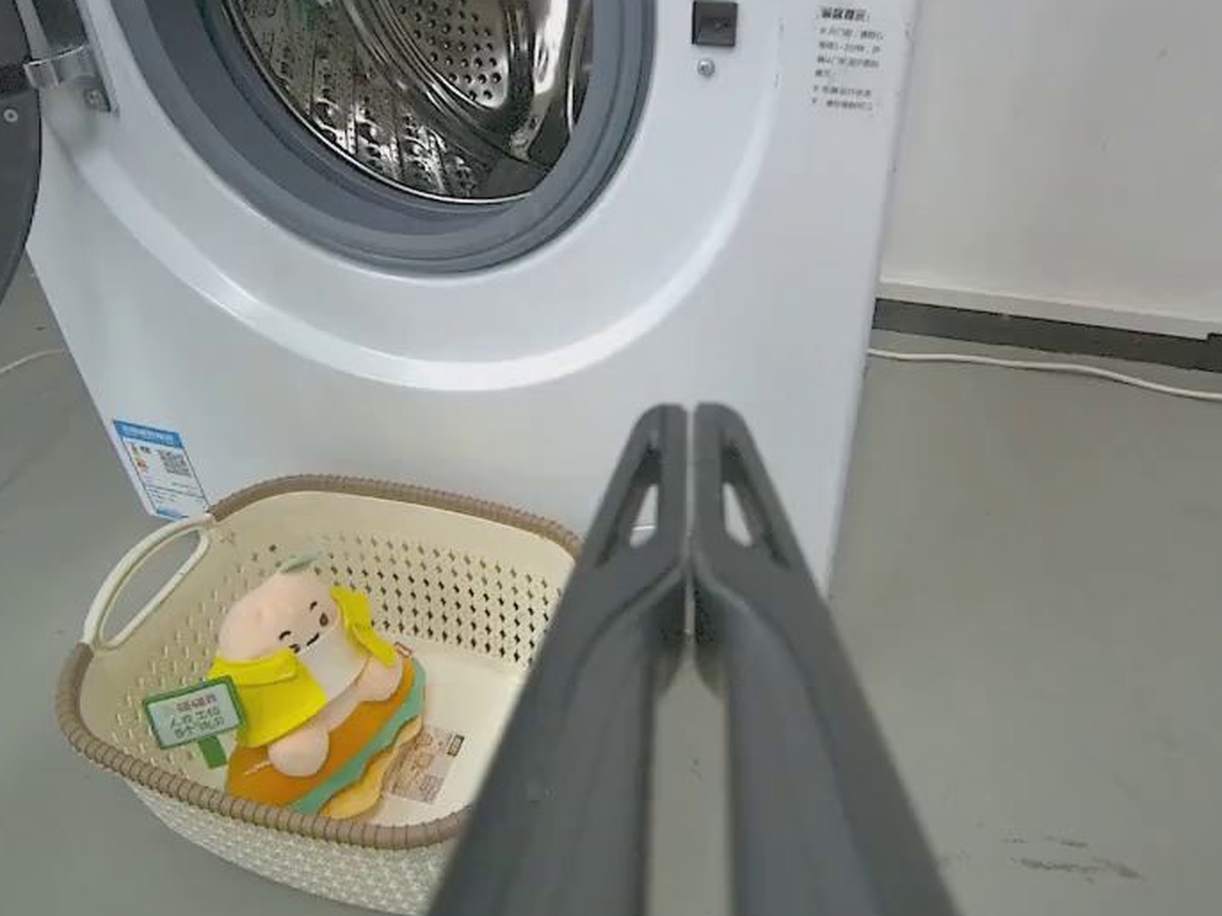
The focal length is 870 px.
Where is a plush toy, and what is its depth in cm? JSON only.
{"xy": [328, 683], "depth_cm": 54.5}
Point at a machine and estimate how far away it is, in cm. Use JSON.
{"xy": [392, 38], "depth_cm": 81.9}
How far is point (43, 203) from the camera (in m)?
0.60
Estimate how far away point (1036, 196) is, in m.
0.94
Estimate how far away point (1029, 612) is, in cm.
72.9
